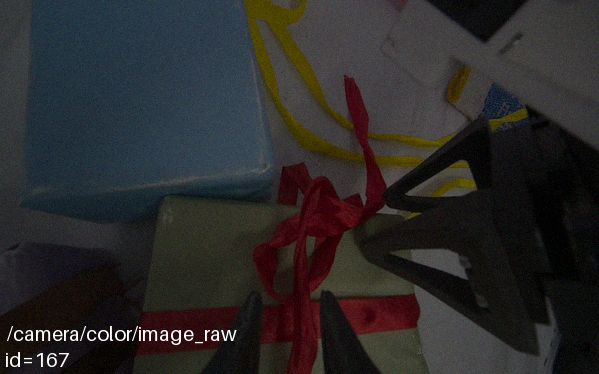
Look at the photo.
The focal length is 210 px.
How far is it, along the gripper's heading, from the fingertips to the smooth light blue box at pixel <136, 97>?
roughly 7.1cm
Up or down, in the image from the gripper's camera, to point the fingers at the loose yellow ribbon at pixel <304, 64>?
up
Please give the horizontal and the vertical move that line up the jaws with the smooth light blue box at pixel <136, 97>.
9.4cm left; 7.5cm up
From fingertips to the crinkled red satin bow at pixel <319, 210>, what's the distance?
roughly 5.5cm
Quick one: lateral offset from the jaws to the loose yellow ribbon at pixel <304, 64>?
1.2cm right
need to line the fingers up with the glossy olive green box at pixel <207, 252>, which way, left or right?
left
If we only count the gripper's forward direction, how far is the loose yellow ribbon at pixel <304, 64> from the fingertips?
roughly 21.0cm
